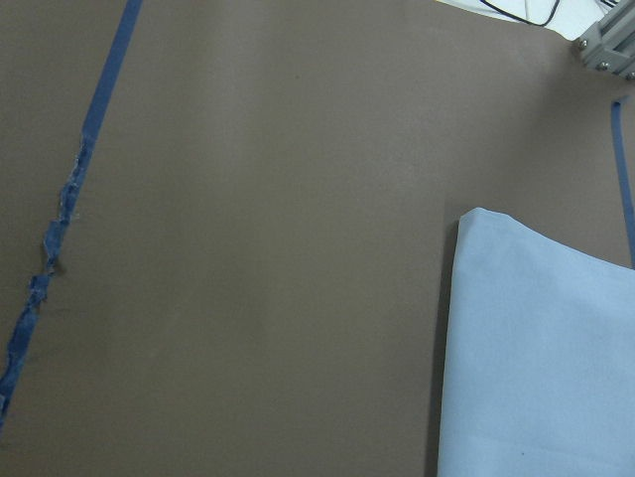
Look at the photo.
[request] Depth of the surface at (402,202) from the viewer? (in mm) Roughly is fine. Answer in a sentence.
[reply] In camera coordinates, the surface at (402,202) has a depth of 321 millimeters.
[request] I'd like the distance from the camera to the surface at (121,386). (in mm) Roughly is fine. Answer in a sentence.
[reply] From where the picture was taken, the surface at (121,386) is about 240 millimeters away.
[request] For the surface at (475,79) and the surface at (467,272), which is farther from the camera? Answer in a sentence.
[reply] Comparing the surface at (475,79) with the surface at (467,272), the object at greater depth is the surface at (475,79).
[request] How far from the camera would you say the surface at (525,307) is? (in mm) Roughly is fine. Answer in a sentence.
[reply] The surface at (525,307) sits 314 millimeters from the camera.
